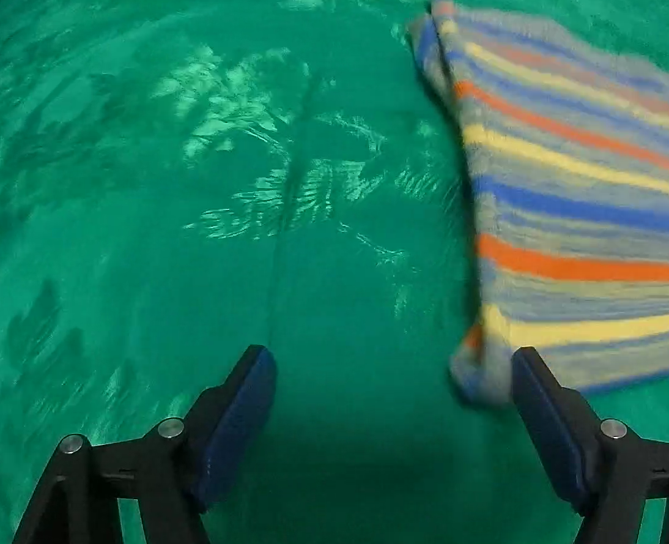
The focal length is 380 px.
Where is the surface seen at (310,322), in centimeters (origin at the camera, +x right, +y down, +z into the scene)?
(-0.8, 1.7, 13.0)

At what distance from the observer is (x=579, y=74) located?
0.17 m

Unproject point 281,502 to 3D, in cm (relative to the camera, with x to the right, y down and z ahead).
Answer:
(-1.9, 7.4, 10.6)

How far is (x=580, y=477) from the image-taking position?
5.7 centimetres

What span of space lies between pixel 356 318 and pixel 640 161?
172mm

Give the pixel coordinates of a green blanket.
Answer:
[162, 238]

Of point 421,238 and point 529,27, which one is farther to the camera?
point 529,27

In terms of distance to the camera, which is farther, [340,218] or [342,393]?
[340,218]

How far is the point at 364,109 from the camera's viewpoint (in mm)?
164

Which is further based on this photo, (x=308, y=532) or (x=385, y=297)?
(x=385, y=297)

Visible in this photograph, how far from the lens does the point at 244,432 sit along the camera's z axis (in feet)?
0.29

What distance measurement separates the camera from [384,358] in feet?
0.41

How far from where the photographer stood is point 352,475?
110 mm

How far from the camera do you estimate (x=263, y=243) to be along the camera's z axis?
5.50 inches

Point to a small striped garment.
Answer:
(627,213)

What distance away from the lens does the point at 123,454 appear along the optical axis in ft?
0.23

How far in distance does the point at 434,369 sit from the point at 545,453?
2.08 inches

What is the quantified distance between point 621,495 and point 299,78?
20.1 cm

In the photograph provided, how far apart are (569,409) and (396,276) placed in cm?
7.8
